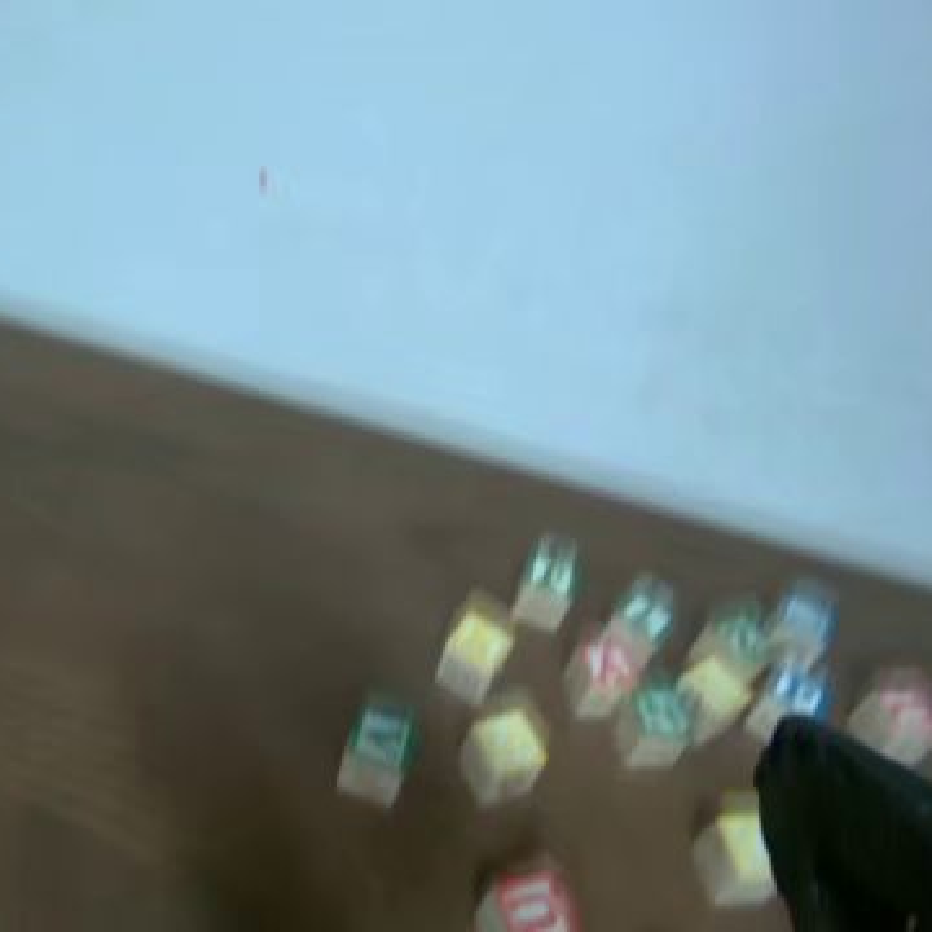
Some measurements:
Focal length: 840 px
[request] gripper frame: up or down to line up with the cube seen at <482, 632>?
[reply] Down.
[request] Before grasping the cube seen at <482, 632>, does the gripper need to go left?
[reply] No.
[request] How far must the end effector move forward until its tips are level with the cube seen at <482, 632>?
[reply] 31 cm.
